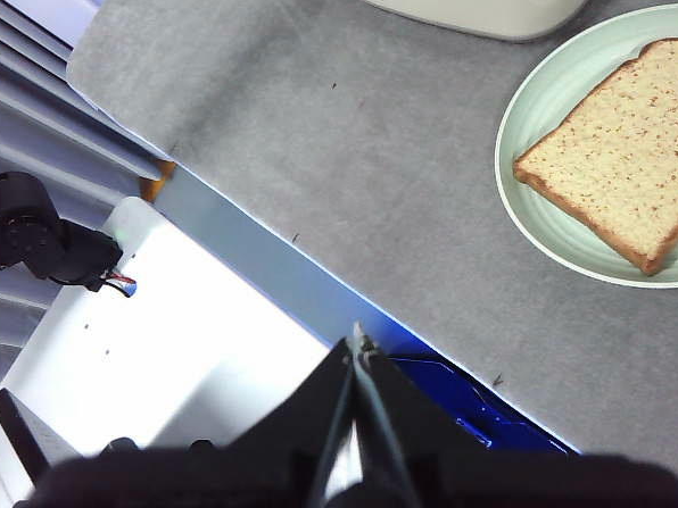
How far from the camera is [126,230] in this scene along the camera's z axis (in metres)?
0.599

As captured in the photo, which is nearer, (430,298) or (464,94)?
(430,298)

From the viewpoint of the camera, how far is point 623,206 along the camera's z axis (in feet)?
1.043

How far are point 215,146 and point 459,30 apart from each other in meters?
0.276

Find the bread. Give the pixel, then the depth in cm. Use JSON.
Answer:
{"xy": [630, 141], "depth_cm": 32.9}

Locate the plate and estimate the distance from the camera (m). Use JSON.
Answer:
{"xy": [552, 84], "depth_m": 0.372}

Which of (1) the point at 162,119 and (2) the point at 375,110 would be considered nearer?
(2) the point at 375,110

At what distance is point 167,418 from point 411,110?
364 mm

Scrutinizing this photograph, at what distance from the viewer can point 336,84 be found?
49.6 centimetres

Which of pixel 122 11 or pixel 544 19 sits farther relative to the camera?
pixel 122 11

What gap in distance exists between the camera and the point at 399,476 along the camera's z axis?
0.078m

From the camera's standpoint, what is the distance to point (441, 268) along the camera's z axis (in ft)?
1.277

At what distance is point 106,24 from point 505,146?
63.5 cm

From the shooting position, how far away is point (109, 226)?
61.7cm

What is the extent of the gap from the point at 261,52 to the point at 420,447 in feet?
1.817

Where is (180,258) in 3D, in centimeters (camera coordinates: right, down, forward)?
(-16.5, 0.5, 54.2)

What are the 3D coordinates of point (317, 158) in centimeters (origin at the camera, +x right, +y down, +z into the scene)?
(-2.0, -9.0, 48.1)

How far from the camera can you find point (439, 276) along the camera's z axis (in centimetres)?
38.8

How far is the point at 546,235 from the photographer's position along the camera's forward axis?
13.67 inches
